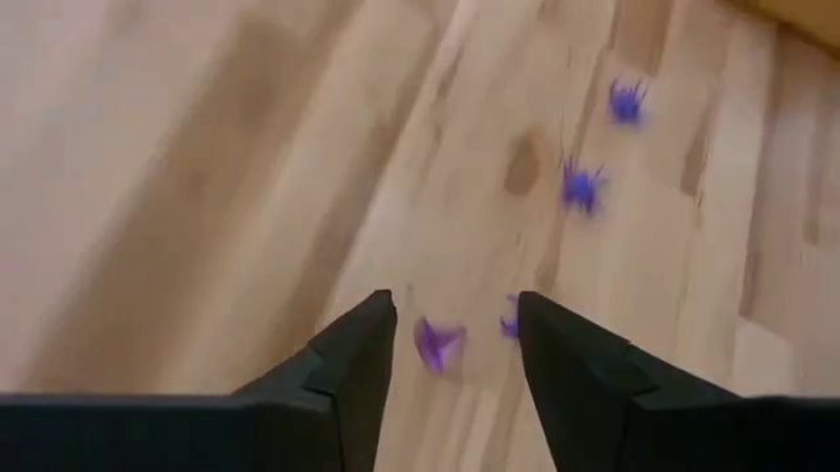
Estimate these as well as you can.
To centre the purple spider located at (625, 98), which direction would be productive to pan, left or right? Right
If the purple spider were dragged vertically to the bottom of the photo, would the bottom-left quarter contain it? No
